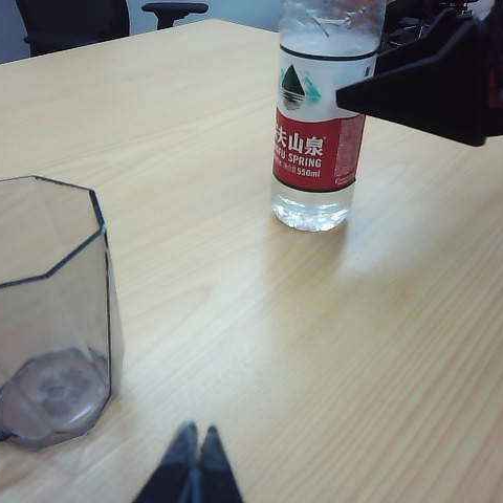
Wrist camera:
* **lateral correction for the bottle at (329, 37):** 5.4 cm to the right
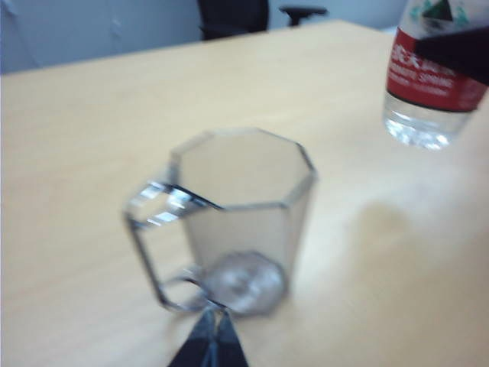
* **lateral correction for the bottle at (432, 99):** 14.9 cm to the right
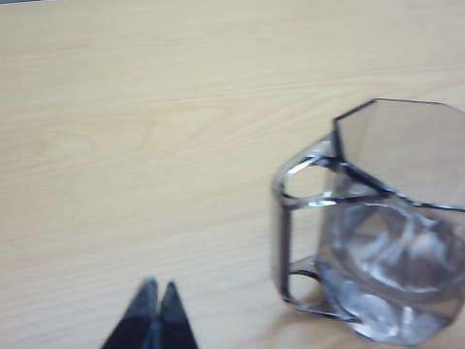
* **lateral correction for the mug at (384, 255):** 8.4 cm to the right
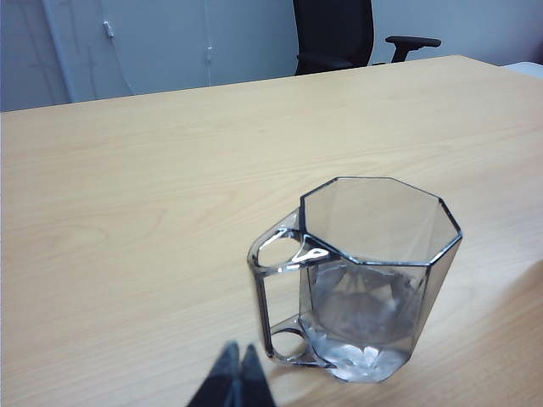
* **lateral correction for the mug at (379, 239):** 7.0 cm to the right
